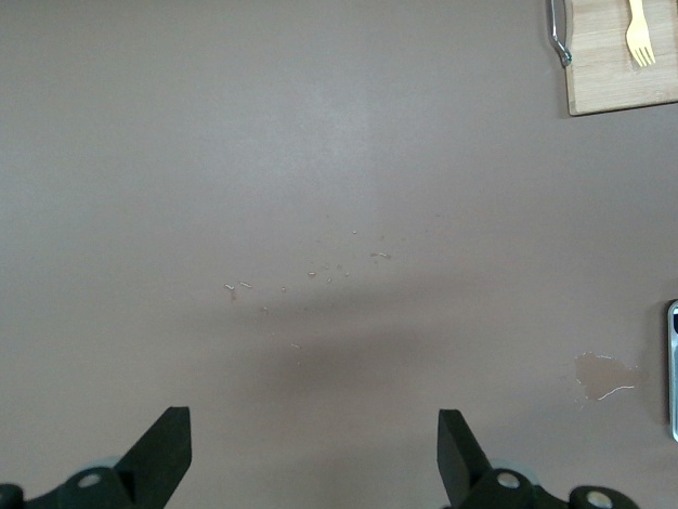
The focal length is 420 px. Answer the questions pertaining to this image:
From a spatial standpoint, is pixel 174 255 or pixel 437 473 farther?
pixel 437 473

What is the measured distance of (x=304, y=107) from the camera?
51.6cm

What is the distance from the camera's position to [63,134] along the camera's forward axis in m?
0.51

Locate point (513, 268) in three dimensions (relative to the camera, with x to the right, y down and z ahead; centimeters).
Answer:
(22.8, 1.8, 54.4)

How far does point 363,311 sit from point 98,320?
1.131ft

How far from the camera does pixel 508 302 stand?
549mm

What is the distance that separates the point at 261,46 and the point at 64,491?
0.51 m

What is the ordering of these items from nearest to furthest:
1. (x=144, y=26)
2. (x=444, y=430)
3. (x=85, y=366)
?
(x=444, y=430) → (x=144, y=26) → (x=85, y=366)

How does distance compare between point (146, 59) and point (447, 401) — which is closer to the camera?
point (146, 59)

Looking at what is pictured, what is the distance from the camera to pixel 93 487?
100 mm

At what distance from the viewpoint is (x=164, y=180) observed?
0.52 m

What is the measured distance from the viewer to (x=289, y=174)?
1.723 feet

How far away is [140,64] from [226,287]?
11.40 inches

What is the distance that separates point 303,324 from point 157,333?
0.19 meters

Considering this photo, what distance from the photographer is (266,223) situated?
0.53m

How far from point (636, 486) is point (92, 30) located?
3.066ft

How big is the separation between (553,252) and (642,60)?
0.25m

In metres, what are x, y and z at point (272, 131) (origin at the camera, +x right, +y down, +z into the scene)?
(-0.082, -0.151, 0.518)

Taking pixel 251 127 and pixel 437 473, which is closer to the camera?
pixel 251 127

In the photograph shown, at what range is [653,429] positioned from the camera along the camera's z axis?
0.57 m

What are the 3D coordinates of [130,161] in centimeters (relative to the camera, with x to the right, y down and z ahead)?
(-25.8, -11.4, 52.0)

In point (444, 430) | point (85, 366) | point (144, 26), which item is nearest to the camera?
point (444, 430)

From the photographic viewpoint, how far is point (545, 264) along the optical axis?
54.4 centimetres
